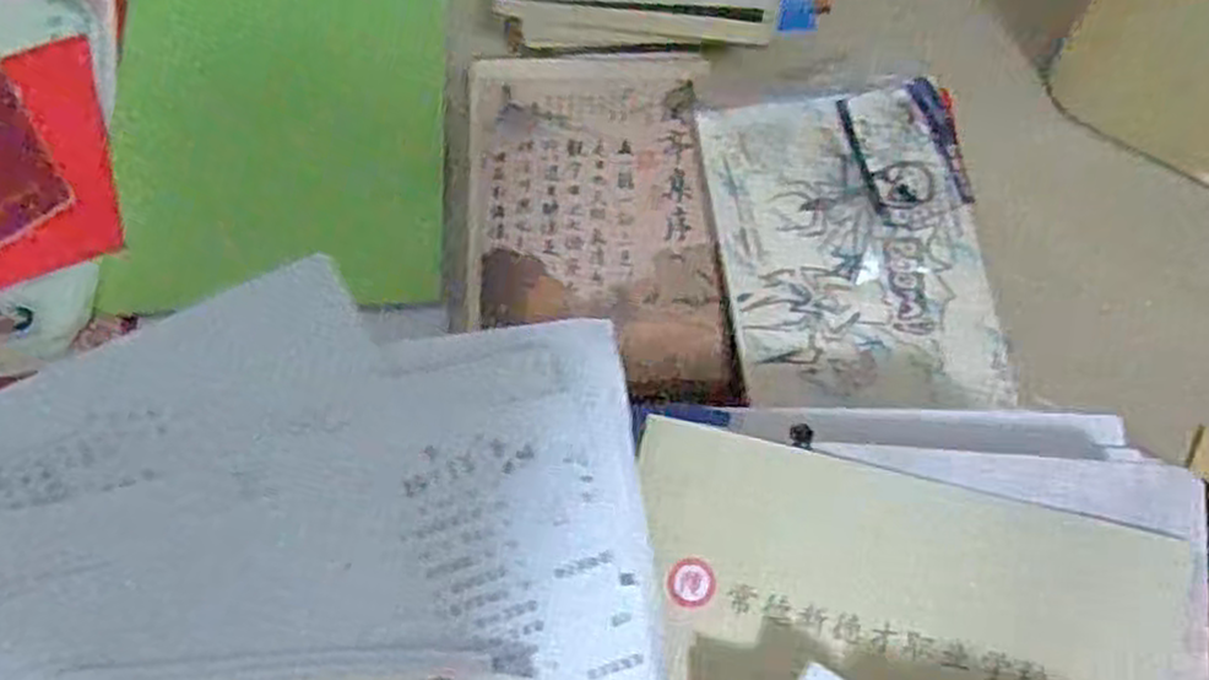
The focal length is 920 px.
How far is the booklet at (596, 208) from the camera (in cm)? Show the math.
Endpoints: (635, 56), (635, 396)
Real span: about 18.5 cm
Span in the image = 396 - 56 = 340 px
Distance from the camera = focal length * real span / span in the image = 920 * 18.5 / 340 = 50.1 cm
